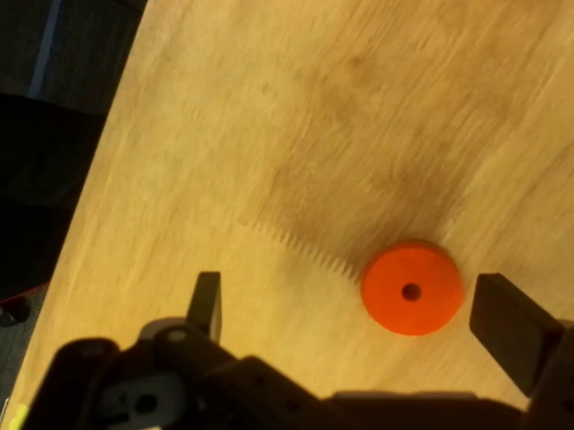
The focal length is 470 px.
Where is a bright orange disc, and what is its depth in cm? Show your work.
Position in the image: (411, 280)
Endpoints: (378, 323), (446, 255)
Size in pixels = sqrt((446 - 378)**2 + (323 - 255)**2) = 96 px
Real size ~ 3.6 cm
Depth = focal length * real size / size in pixels = 470 * 3.6 / 96 = 17.6 cm
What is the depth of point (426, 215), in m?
0.179
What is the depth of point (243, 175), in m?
0.192
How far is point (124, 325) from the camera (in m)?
0.223
